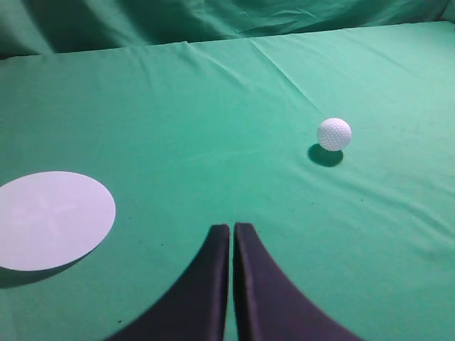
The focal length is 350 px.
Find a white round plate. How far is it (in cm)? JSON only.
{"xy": [57, 214], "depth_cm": 32.7}
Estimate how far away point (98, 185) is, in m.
0.363
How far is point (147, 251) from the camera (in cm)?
30.8
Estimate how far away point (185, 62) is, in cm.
61.5
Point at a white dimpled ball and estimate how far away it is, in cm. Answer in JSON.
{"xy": [334, 131], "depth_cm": 40.1}
